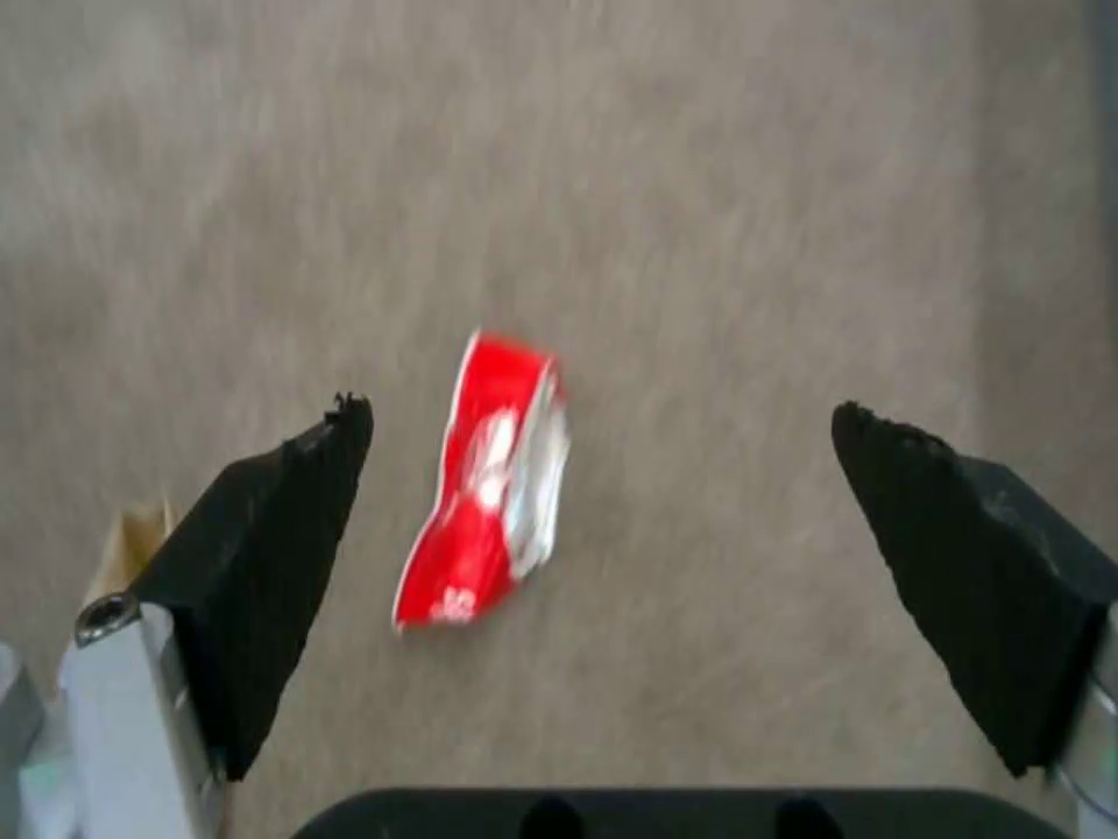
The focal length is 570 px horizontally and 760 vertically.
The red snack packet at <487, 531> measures eight centimetres across.
